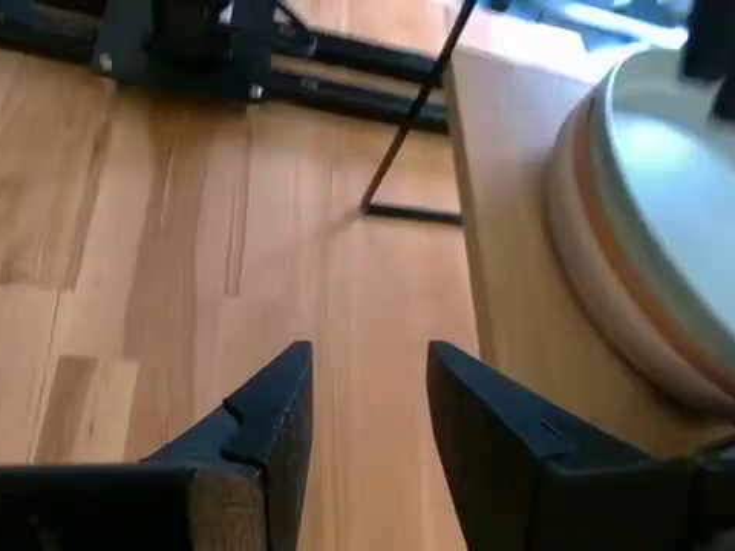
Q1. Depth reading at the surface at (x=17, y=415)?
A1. around 25.3 centimeters

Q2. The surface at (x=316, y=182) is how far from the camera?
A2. around 38.1 centimeters

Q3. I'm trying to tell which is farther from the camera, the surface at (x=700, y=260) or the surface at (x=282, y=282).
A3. the surface at (x=282, y=282)

